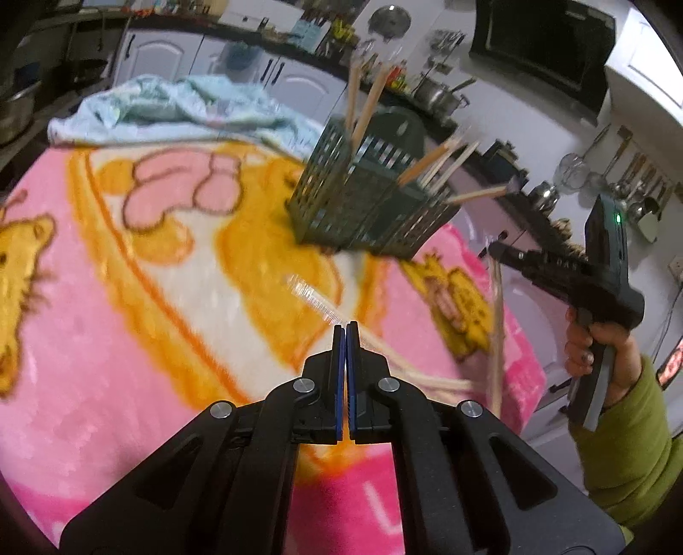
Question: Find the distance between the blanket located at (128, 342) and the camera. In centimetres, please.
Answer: 12.2 centimetres

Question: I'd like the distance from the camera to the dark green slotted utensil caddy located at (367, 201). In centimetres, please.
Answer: 25.7 centimetres

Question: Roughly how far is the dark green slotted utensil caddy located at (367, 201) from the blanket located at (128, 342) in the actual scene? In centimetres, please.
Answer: 24.0 centimetres

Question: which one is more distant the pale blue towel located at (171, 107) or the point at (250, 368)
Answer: the pale blue towel located at (171, 107)

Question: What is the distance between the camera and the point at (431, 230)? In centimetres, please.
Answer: 32.9 centimetres

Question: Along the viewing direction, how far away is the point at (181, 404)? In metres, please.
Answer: 0.119 metres

